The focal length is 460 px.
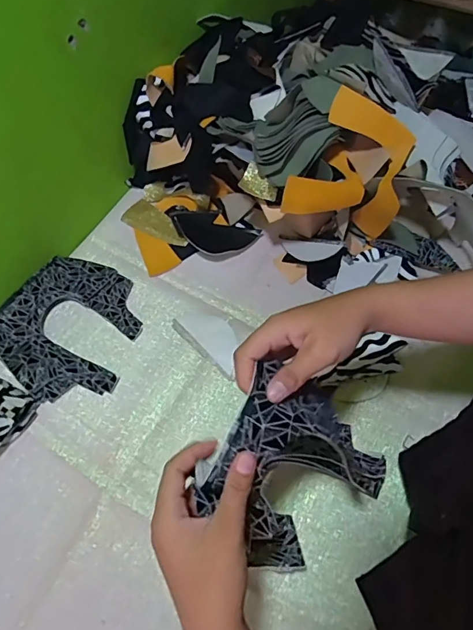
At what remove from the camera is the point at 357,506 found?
54.8 centimetres

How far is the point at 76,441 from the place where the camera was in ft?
2.017

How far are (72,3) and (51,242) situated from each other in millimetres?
324

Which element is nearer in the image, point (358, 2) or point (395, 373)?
point (395, 373)

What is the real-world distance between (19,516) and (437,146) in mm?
686

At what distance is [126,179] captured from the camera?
0.757 metres

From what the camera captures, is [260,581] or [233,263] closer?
[260,581]

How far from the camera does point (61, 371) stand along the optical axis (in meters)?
0.631

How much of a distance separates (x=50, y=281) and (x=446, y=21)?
1.090 m

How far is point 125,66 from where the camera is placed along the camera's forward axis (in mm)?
632

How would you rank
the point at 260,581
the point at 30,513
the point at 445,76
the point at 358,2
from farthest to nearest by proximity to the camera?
the point at 358,2 → the point at 445,76 → the point at 30,513 → the point at 260,581

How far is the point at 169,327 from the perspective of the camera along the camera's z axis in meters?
0.659

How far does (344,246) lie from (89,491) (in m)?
0.462

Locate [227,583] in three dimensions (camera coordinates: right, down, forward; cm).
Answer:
(-0.4, 17.2, 32.9)

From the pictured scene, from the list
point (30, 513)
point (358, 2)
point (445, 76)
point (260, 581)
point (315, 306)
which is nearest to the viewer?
point (315, 306)

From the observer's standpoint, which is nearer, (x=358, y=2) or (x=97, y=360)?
(x=97, y=360)

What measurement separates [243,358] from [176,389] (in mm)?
286

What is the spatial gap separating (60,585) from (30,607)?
0.035m

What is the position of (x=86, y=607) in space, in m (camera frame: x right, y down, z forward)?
(-0.158, 0.307, 0.550)

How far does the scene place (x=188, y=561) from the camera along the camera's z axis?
33.9 centimetres

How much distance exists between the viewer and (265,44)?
63.9 centimetres

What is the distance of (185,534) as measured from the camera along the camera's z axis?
343 millimetres

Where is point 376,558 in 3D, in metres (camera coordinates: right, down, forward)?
(0.153, 0.259, 0.530)
